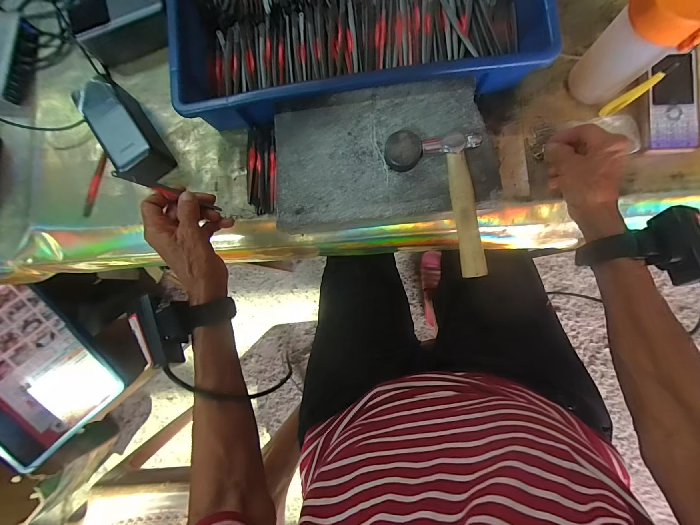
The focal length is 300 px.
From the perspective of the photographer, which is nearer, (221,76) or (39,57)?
(221,76)

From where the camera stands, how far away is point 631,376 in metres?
0.27

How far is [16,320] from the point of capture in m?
0.72

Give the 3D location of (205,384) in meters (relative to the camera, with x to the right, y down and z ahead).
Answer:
(-0.137, 0.116, 0.287)

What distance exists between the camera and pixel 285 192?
1.125 ft

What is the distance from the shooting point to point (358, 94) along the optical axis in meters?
0.34

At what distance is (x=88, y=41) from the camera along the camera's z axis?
396mm

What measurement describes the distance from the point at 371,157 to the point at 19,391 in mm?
996

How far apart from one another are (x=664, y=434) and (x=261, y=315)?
0.85 meters

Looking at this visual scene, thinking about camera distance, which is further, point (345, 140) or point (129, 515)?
point (129, 515)

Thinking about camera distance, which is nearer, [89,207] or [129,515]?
[89,207]

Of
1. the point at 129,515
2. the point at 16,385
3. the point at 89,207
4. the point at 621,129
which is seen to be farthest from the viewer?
the point at 16,385

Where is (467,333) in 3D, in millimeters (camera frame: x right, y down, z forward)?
(165, 100, 425)

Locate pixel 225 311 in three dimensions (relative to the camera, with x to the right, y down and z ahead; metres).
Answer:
(-0.132, 0.052, 0.322)

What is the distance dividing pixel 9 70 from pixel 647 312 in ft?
2.67

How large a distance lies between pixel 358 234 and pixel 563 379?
30.1cm

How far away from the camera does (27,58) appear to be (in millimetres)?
434

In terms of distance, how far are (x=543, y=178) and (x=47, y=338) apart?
109.9 centimetres

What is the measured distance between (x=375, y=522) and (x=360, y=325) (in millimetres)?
261

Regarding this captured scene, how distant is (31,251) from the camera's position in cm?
41.9

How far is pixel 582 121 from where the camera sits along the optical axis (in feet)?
1.23

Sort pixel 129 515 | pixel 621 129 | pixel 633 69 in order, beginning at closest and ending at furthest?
pixel 633 69, pixel 621 129, pixel 129 515

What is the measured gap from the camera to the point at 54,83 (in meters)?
0.43
